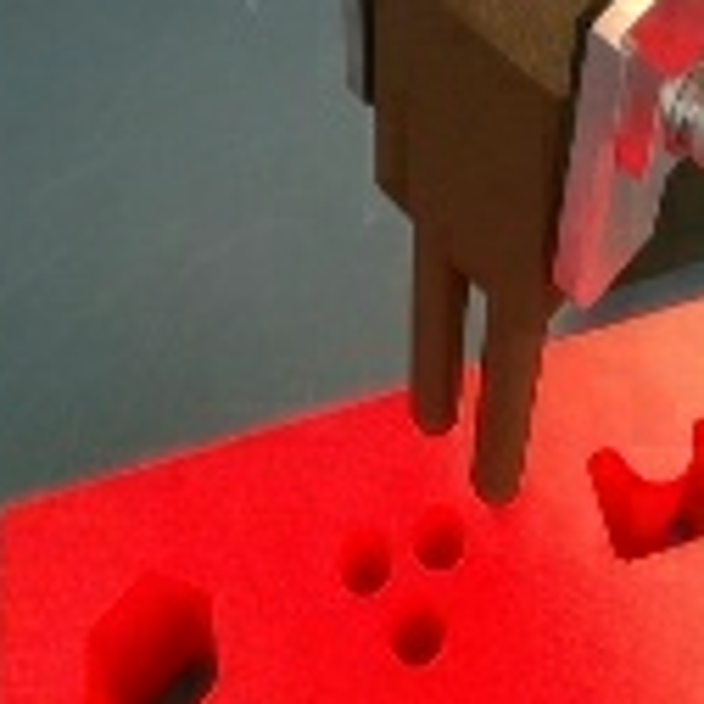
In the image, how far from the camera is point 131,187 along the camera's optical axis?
1.209 ft

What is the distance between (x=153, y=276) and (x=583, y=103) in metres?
0.260

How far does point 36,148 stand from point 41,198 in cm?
2.4

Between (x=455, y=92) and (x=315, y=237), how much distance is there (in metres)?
0.220

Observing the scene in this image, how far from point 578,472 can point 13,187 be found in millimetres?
255

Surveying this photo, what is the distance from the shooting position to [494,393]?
171mm

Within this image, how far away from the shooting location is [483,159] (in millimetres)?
131

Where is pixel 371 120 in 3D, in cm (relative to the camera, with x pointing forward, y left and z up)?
(37.3, -0.9, 7.4)

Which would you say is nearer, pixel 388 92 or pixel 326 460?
pixel 388 92

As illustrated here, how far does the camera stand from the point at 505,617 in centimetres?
22.1

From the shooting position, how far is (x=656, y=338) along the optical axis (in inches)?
10.00

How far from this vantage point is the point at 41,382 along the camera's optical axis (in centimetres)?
32.9

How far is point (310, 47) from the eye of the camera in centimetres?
39.7

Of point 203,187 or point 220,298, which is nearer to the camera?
point 220,298

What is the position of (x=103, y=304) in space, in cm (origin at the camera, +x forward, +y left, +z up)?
(34.3, 9.4, 1.4)

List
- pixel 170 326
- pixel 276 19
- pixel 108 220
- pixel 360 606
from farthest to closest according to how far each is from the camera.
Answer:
pixel 276 19
pixel 108 220
pixel 170 326
pixel 360 606

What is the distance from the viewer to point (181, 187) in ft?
1.200

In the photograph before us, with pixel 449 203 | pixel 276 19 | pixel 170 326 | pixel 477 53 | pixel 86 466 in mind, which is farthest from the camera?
pixel 276 19

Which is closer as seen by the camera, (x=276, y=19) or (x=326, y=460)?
(x=326, y=460)

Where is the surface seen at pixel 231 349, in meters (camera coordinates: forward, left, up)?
(0.328, 0.043, 0.001)

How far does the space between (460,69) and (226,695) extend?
0.464ft

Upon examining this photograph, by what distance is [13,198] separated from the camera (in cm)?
37.2
